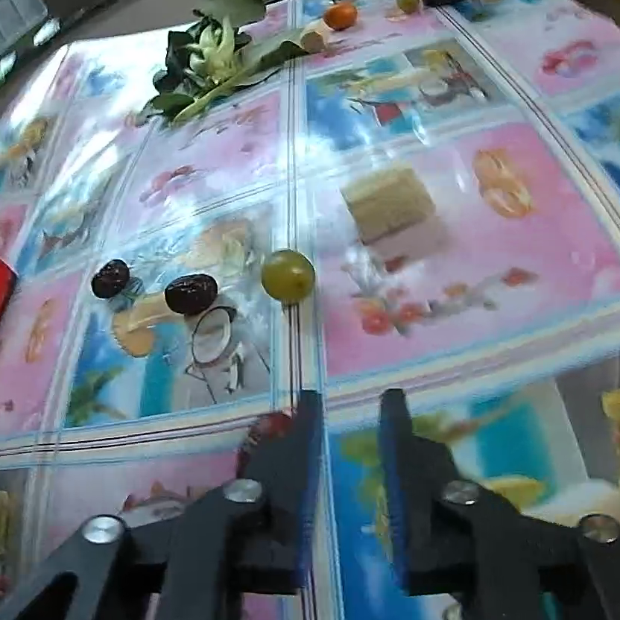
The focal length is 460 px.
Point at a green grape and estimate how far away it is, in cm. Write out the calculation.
Pixel: (288, 274)
Edge pixels: (288, 250), (288, 305)
Apparent size = 305 − 250 = 55 px
True size ≈ 2.4 cm
Depth = focal length × true size / apparent size = 460 × 2.4 / 55 = 20.1 cm
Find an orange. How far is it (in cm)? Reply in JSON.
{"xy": [342, 16], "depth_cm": 39.6}
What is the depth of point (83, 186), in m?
0.38
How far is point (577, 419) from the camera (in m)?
0.13
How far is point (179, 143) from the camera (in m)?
0.35
